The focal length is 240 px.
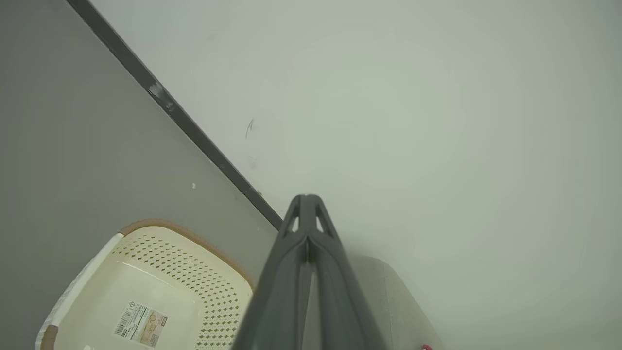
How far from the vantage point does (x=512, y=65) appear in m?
0.421

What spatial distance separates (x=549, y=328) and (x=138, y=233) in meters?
1.525

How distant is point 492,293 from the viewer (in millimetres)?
840

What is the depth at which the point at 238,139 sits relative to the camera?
2.045 feet

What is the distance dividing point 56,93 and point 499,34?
794 millimetres

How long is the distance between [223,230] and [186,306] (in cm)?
19.3

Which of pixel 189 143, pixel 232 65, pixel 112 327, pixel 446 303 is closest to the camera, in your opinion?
pixel 112 327

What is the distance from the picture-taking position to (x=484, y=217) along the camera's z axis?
640 millimetres

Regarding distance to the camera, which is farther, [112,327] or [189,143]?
[189,143]

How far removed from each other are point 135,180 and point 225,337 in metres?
0.352

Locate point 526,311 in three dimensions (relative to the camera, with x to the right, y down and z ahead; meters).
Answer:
(0.842, 0.572, 0.880)

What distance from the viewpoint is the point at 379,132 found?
0.549 meters

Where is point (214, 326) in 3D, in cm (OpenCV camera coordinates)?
(-18.9, 30.9, 44.7)

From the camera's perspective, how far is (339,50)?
462mm

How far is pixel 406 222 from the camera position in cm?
69.9

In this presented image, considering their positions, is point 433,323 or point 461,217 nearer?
point 461,217

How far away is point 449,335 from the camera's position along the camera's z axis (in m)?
1.074

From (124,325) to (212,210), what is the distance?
290mm

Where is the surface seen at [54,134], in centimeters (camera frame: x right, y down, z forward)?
(-43.9, -5.5, 38.0)

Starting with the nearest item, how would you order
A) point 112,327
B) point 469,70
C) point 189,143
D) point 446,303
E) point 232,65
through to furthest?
point 112,327 → point 469,70 → point 232,65 → point 189,143 → point 446,303

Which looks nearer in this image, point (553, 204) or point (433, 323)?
point (553, 204)

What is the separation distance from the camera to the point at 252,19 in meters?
0.454

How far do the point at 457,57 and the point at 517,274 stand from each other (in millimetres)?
771
